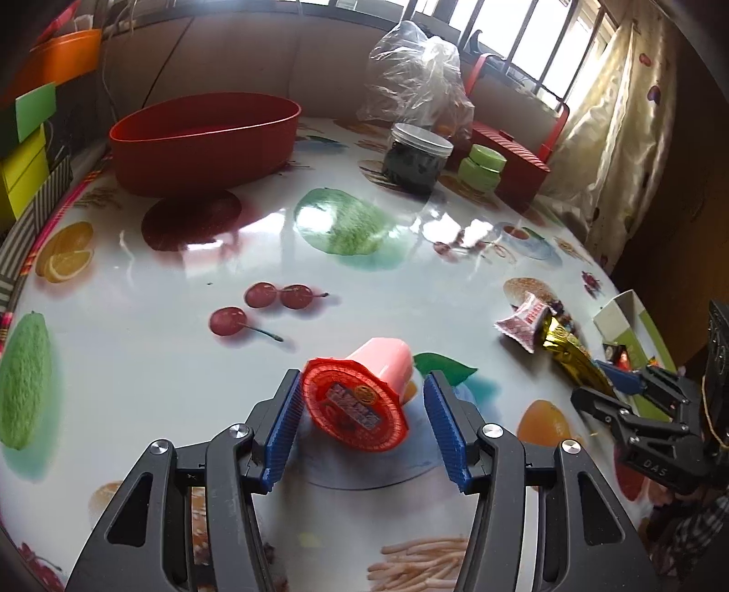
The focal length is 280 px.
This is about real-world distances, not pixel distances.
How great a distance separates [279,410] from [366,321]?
0.083 m

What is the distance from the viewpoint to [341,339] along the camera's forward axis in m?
0.149

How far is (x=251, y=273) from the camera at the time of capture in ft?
0.522

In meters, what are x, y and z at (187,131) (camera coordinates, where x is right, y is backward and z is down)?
(-0.232, -0.264, -0.231)

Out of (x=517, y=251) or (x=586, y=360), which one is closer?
(x=586, y=360)

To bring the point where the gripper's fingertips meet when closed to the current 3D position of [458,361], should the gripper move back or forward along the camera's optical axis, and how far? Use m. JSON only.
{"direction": "forward", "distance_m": 0.030}

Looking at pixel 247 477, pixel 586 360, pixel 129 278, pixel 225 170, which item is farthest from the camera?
pixel 225 170

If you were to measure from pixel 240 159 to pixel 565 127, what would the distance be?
0.890 m

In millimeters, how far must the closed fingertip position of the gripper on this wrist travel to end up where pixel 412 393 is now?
30

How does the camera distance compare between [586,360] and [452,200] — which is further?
[452,200]

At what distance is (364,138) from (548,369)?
387 millimetres

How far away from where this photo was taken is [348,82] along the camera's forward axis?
373mm

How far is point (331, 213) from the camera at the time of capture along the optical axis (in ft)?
0.714

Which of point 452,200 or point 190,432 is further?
point 452,200

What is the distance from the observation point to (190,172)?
0.569ft

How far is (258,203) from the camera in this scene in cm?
20.3

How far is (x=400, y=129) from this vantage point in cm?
25.3

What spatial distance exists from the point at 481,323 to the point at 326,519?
0.157 meters

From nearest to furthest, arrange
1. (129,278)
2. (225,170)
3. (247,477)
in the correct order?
(247,477) < (129,278) < (225,170)

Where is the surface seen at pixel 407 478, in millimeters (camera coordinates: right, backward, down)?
(21, -111, 80)

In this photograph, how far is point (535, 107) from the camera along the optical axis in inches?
19.62

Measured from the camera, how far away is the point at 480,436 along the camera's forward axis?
7.3 cm

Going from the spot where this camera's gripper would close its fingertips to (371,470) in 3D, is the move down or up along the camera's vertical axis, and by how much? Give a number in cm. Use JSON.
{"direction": "down", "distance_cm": 3.9}

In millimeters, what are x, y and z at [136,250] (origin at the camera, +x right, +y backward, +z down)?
(-155, -144, -38)

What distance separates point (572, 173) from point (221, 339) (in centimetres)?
93.3

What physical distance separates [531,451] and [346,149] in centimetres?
36.1

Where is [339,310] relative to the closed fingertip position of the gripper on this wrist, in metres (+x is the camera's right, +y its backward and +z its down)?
(-0.013, -0.030, -0.032)
